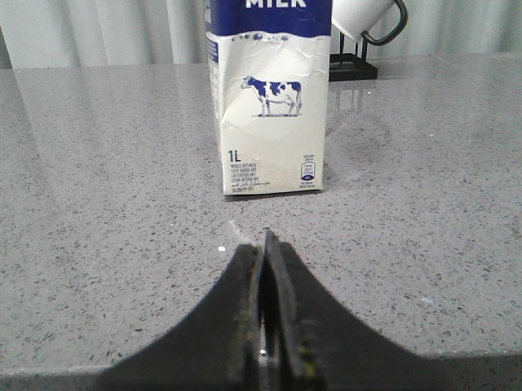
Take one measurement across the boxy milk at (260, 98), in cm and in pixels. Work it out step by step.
Physical size: about 7.4 cm
Edges: (212, 98), (326, 98)
Apparent size = 326 - 212 = 114 px
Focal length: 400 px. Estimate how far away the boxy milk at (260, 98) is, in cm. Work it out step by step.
Depth = focal length * physical size / apparent size = 400 * 7.4 / 114 = 26.0 cm
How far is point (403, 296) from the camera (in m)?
0.201
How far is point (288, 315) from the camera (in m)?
0.078
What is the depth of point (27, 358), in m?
0.174
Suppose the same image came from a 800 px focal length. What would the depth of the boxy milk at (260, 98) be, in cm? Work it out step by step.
Depth = focal length * physical size / apparent size = 800 * 7.4 / 114 = 51.9 cm
